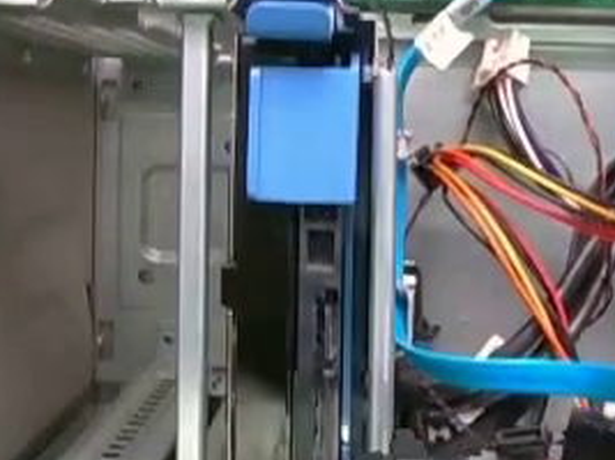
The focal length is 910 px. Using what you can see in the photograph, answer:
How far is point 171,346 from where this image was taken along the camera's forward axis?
34.2cm

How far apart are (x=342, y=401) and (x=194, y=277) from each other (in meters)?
0.039

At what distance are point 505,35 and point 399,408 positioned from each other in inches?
5.20

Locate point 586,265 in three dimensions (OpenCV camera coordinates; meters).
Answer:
(0.083, 0.010, 0.268)

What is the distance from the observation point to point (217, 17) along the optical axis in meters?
0.179

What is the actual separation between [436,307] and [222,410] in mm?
157

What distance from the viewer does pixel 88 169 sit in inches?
12.82

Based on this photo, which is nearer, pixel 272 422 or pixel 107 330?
pixel 272 422

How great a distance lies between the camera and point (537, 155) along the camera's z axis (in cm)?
29.2

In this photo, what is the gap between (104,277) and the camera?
34.0cm

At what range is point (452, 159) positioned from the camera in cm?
28.2

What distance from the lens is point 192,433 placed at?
0.620ft

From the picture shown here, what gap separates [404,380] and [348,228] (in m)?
0.113

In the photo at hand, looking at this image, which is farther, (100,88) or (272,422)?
(100,88)

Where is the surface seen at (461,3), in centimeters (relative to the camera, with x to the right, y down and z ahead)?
(4.5, -6.6, 26.0)

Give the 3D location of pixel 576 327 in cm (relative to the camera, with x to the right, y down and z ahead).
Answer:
(7.9, 2.8, 26.5)

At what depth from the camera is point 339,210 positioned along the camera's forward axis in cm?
18.3

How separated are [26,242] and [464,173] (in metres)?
0.137

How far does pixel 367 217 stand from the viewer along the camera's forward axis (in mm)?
190

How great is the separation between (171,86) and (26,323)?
0.109 meters
